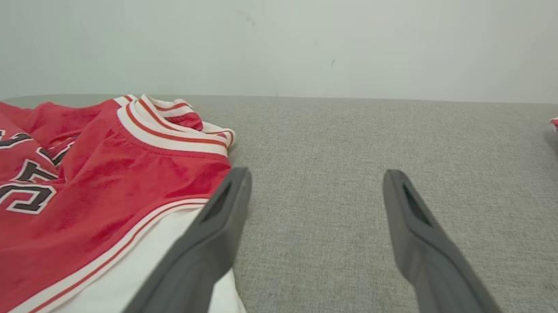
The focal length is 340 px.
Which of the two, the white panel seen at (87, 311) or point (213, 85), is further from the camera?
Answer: point (213, 85)
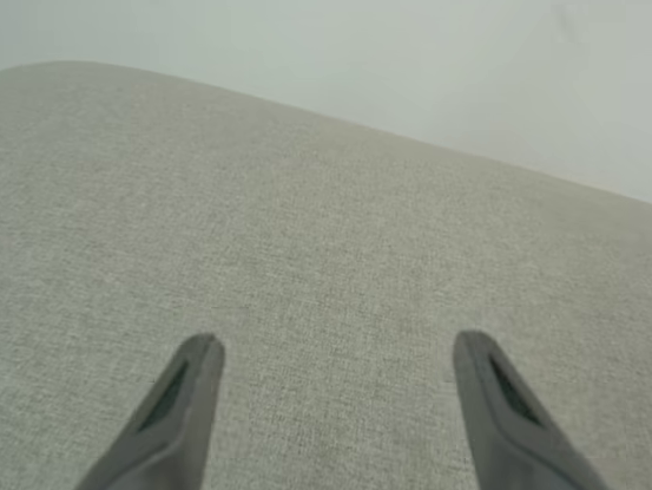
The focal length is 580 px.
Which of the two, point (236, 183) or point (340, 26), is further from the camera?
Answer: point (340, 26)
